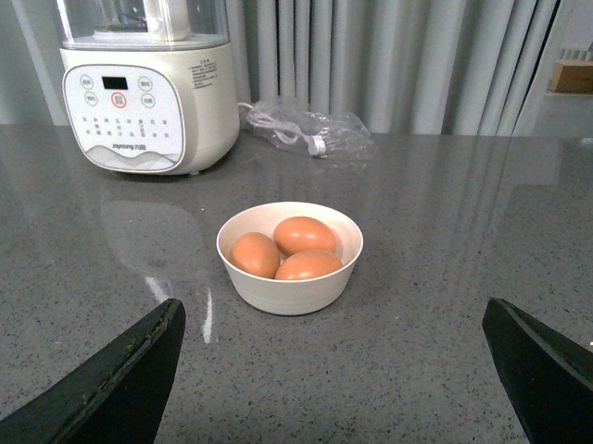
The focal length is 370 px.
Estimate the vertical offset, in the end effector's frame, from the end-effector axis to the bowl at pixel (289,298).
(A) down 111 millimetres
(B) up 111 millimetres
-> A
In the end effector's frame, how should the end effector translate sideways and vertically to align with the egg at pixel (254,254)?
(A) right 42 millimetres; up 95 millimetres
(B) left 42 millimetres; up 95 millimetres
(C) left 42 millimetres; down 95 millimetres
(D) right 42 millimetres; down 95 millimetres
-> C
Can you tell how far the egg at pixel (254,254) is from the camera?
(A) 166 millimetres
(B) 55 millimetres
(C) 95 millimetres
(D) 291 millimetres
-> D
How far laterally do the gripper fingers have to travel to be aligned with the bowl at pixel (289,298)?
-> left 14 millimetres
